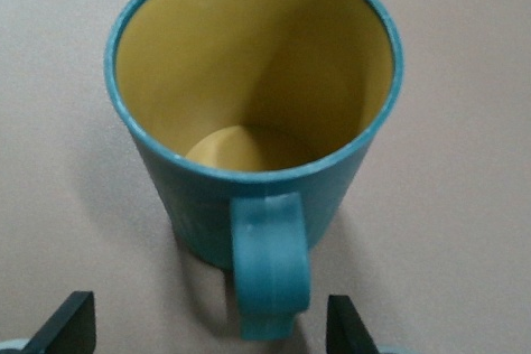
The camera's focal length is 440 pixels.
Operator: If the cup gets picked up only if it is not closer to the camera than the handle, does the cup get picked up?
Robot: yes
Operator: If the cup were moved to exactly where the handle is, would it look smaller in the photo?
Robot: no
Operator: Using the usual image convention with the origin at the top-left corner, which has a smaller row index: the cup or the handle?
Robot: the cup
